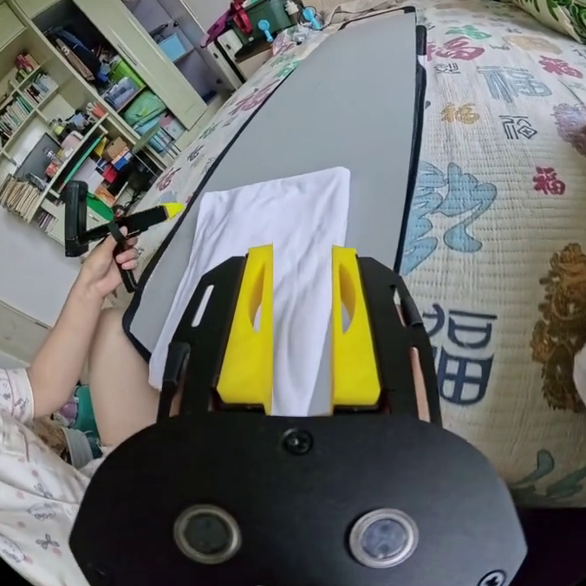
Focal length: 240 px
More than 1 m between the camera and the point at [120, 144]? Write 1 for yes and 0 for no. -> 1
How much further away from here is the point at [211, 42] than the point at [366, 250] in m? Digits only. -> 1.125
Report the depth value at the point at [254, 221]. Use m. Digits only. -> 0.392
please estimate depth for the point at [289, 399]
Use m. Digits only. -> 0.263
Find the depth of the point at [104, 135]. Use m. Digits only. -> 1.741
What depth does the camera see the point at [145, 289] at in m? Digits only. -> 0.506
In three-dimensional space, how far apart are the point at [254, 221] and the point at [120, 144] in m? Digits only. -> 2.650
